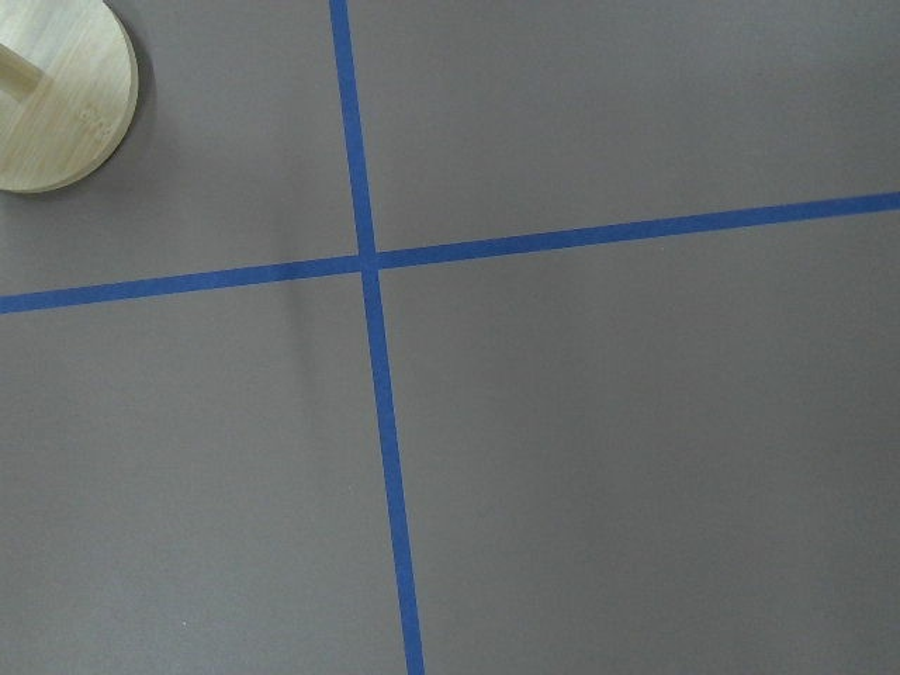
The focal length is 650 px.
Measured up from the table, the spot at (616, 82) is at 0 mm.
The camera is 381 mm above the table.
